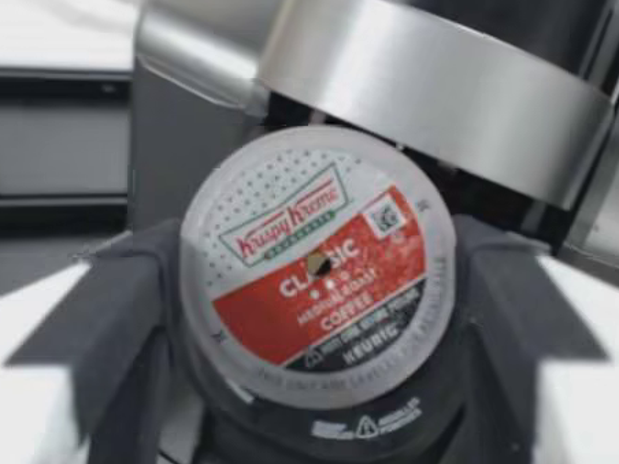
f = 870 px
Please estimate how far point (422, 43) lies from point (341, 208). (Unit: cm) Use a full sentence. The distance from point (422, 43) to point (341, 208) is 11.0 cm.
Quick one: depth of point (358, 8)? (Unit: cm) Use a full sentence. In this image, the depth of point (358, 8) is roughly 22.4 cm.
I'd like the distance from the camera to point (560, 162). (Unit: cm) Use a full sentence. The distance from the camera to point (560, 162) is 22.9 cm.
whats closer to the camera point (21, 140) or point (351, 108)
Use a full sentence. Comparing point (21, 140) and point (351, 108), the smaller distance from the camera belongs to point (351, 108).
